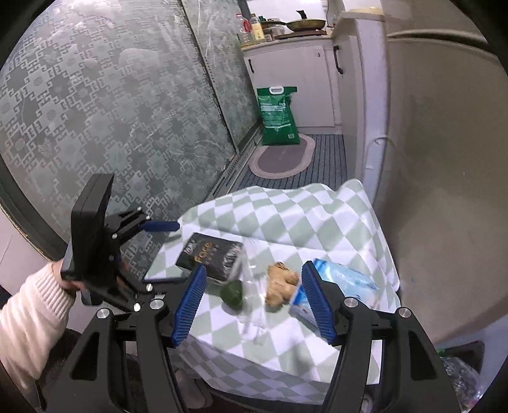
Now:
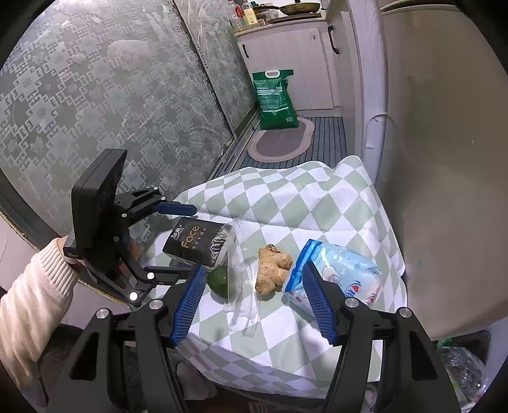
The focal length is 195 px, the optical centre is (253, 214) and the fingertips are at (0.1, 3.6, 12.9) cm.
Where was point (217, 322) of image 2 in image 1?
[228, 332]
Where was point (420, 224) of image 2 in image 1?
[415, 244]
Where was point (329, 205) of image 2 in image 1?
[333, 227]
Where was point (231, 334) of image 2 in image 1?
[242, 342]
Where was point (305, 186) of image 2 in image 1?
[311, 209]
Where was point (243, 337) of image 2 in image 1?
[254, 345]
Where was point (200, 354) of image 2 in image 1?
[208, 361]
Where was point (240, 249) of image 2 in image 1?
[250, 265]
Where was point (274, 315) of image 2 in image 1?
[282, 326]
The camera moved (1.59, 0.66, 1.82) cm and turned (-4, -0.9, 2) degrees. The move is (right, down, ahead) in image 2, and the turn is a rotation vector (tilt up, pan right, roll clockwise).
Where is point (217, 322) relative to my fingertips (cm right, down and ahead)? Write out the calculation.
In image 1: (228, 332)
Lens distortion: too large to triangulate
Depth by eye ≈ 15.9 cm
Right of the camera ≈ -3.4 cm
Down from the camera ≈ 10.1 cm
Offset = (right, down, depth) - fingertips = (-3.4, 10.1, 15.9) - (0.1, 3.6, 12.9) = (-3.5, 6.5, 3.0) cm
Between the fingers? no
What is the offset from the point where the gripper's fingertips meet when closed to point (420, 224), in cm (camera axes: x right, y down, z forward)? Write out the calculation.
In image 1: (415, 244)
Lens distortion: too large to triangulate
Depth by eye ≈ 19.6 cm
Right of the camera ≈ 23.1 cm
Down from the camera ≈ 1.5 cm
Offset = (right, down, depth) - fingertips = (23.1, 1.5, 19.6) - (0.1, 3.6, 12.9) = (23.0, -2.1, 6.7) cm
Between the fingers? no
